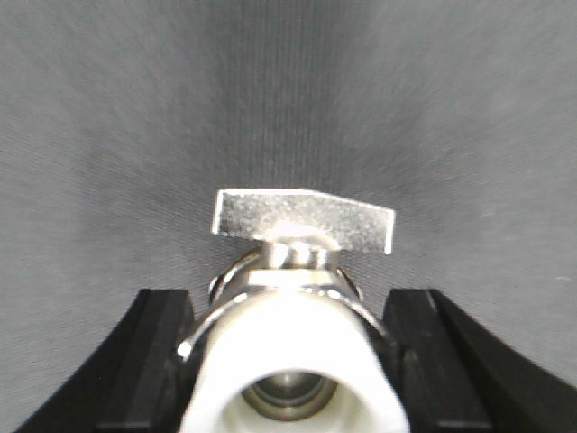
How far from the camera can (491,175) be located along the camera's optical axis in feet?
0.653

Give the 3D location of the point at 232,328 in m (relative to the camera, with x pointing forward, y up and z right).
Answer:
(0.089, -0.025, -0.011)

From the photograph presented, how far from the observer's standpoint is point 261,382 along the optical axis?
4.05 inches

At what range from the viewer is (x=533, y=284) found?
0.672 feet

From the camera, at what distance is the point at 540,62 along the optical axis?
0.195m

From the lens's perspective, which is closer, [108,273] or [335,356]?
[335,356]

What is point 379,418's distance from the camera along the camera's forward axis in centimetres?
8.4

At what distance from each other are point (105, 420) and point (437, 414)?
0.174 feet

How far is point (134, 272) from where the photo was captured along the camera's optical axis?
199 mm

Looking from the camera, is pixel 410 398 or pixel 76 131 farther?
pixel 76 131

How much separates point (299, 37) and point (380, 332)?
0.139 m

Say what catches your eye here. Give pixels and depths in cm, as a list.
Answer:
- valve (301, 222): 11.3 cm
- conveyor (288, 90): 19.4 cm

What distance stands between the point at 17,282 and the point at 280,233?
14.6cm

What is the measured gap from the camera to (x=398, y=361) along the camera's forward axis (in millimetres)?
91

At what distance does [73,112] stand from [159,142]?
0.125 feet

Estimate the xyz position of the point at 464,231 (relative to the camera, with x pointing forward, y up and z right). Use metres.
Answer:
(0.201, -0.013, 0.079)

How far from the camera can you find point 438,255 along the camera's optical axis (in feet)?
0.664

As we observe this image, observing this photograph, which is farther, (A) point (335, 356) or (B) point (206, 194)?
(B) point (206, 194)
